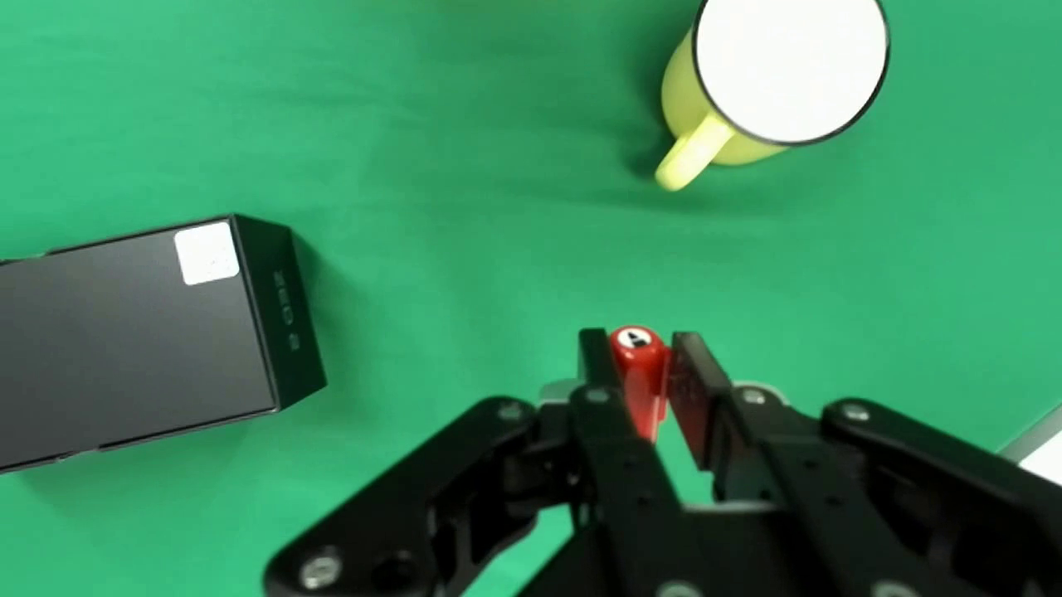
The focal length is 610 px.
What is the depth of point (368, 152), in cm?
36.5
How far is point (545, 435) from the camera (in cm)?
12.2
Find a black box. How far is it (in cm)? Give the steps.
Location: (160, 342)
Opposite edges: (123, 237), (164, 434)
Apparent size = √((164 - 123)² + (434 - 237)²) = 201 px
Real size ≈ 9.6 cm
Depth = focal length · real size / apparent size = 610 · 9.6 / 201 = 29.1 cm
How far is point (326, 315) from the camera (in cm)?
37.0
